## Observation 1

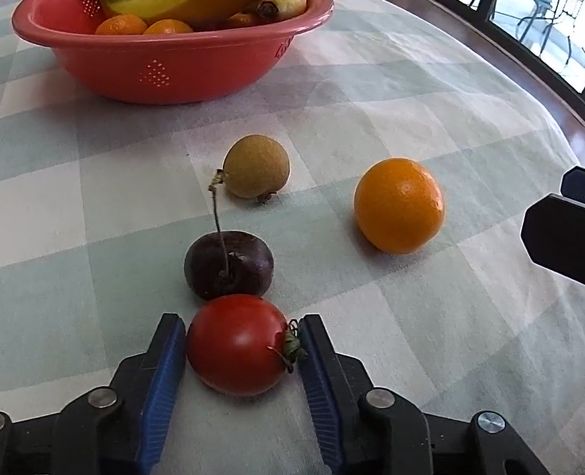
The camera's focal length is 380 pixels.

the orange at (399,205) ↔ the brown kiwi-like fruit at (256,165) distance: 6 cm
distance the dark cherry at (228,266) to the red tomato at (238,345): 3 cm
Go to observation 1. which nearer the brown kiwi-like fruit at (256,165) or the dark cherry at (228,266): the dark cherry
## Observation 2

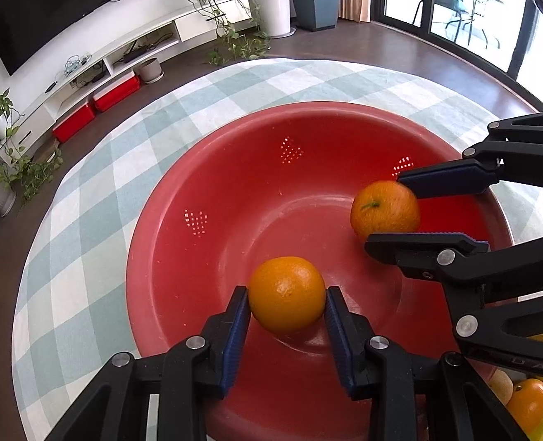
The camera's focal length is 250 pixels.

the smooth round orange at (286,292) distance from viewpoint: 10 cm
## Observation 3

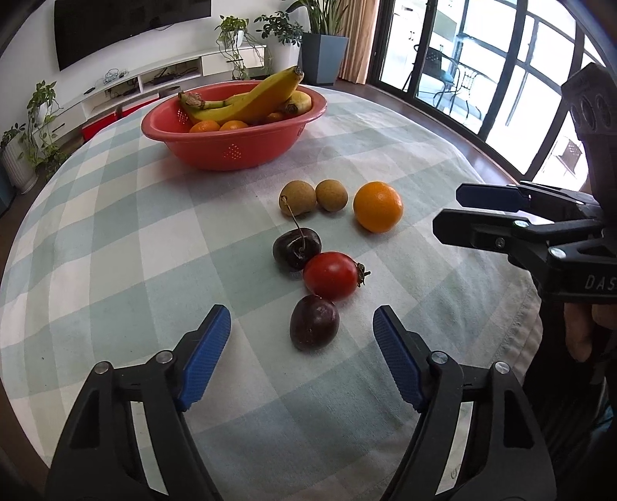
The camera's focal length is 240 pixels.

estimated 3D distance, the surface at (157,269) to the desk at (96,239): 9 cm
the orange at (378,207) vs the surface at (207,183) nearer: the orange at (378,207)
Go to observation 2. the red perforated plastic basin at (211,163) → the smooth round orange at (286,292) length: 9 cm
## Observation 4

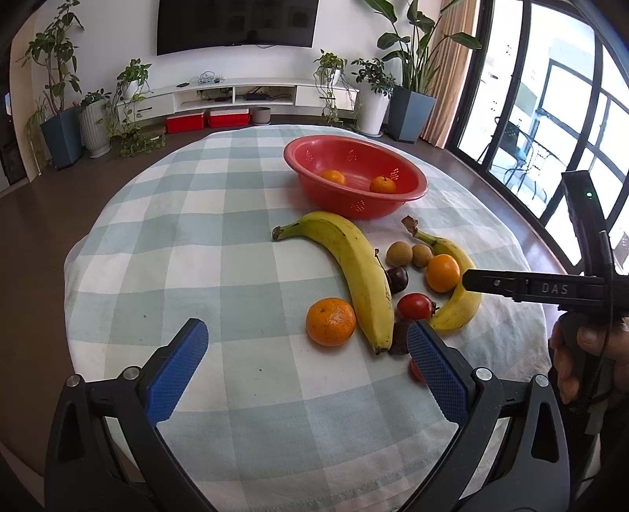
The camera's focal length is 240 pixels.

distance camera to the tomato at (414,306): 19 cm
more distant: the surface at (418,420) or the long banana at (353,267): the long banana at (353,267)
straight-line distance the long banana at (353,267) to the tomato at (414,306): 6 cm
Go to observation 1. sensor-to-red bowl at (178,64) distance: 15 cm
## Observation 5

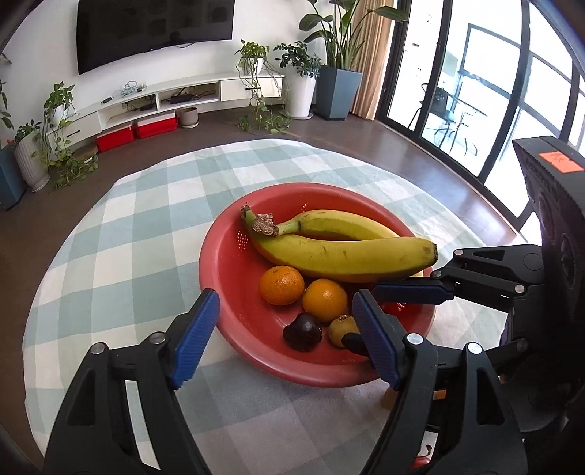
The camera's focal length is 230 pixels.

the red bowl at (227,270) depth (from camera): 17 cm
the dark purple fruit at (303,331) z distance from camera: 16 cm
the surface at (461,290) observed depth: 11 cm
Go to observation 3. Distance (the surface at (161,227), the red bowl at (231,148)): 9 cm
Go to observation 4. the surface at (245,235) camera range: 26 cm
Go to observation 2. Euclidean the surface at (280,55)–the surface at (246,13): 44 cm
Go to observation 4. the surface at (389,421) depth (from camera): 14 cm
